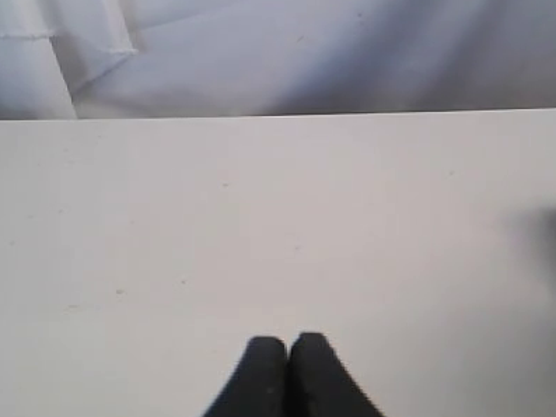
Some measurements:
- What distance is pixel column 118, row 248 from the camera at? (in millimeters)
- Its depth is about 502 mm.
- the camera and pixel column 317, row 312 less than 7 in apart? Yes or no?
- no
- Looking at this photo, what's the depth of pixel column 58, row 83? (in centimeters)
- Maybe 82.2 cm.
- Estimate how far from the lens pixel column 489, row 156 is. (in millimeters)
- Depth: 593 mm.
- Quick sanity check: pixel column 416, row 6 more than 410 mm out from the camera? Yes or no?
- yes
